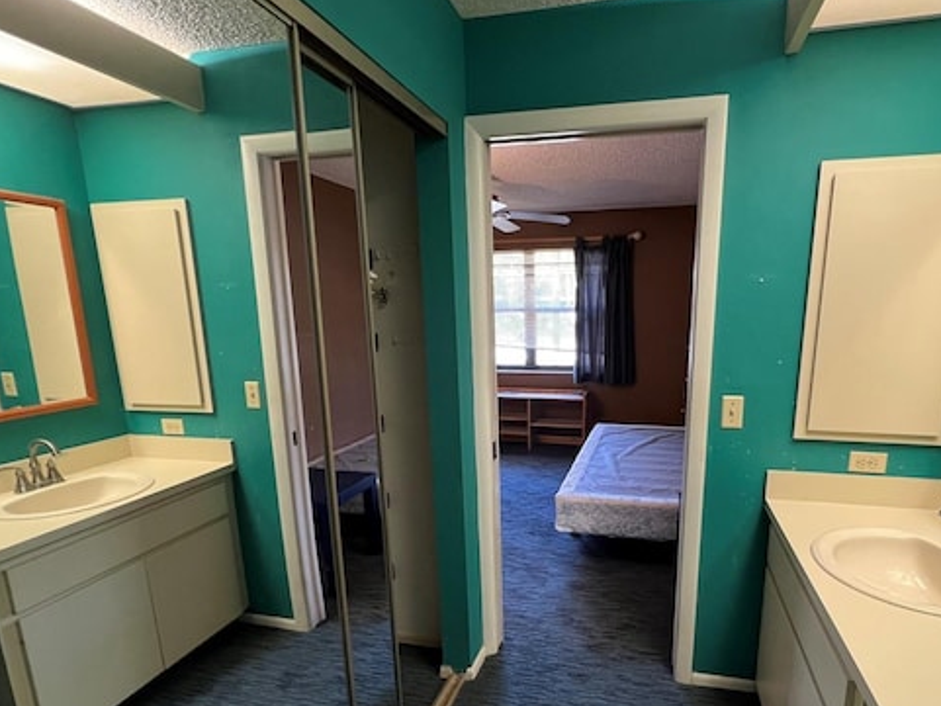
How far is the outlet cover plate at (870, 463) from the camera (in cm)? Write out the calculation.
Edges: (847, 461), (888, 463)
Physical size ≈ 13.9 cm
Size in the image = √((888 − 847)² + (463 − 461)²) = 41 px
Focal length ≈ 500 px
Distance from the camera = focal length × physical size / size in the image = 500 × 13.9 / 41 = 169.5 cm
